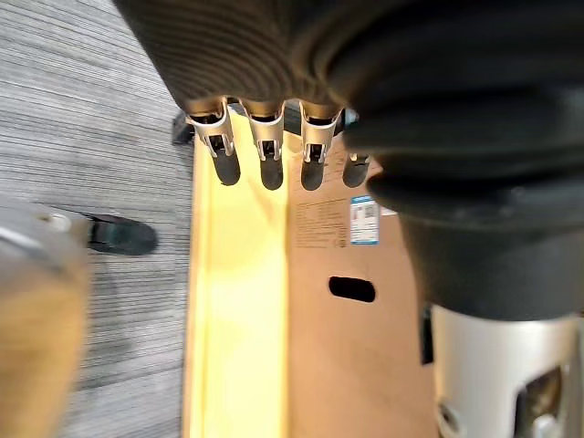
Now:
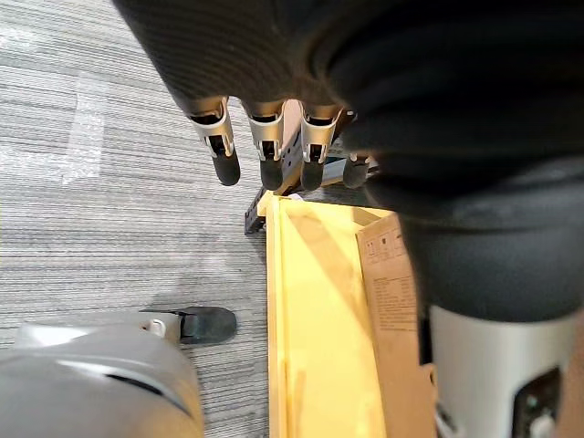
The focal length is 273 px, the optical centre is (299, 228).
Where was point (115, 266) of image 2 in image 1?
[9, 154]
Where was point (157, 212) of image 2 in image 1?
[62, 97]
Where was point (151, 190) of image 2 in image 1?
[53, 67]
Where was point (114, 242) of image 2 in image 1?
[6, 124]
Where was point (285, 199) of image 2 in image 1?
hidden
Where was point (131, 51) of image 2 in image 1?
out of view
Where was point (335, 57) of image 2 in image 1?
on the gripper
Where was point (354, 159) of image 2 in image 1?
on the gripper
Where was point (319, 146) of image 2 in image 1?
on the gripper
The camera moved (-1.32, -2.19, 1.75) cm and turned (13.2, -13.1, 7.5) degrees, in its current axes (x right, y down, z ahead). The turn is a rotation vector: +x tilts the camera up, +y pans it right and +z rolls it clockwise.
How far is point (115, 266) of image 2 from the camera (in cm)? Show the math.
Same point in image 1: (9, 154)
Lens distortion: small
Without the rotation = (9, 154) rotated by (-13.2, 13.1, -7.5) degrees = (119, 253)
Parallax in y = 253 - 266 = -13 px
Pixels from centre = 253 - 228 = 25 px
Depth = (focal length × move down - pixels from centre × move ahead) / parallax = (273 × (-2.19) - 25 × 1.75) / (-13) = (-597.87 - 43.75) / (-13) = -641.62 / (-13) = 49.4 cm
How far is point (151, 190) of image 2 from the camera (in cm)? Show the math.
Same point in image 1: (53, 67)
Lens distortion: small
Without the rotation = (53, 67) rotated by (-13.2, 13.1, -7.5) degrees = (151, 181)
Parallax in y = 181 - 190 = -9 px, too small to triangulate
Estimated depth ≈ 54.7 cm
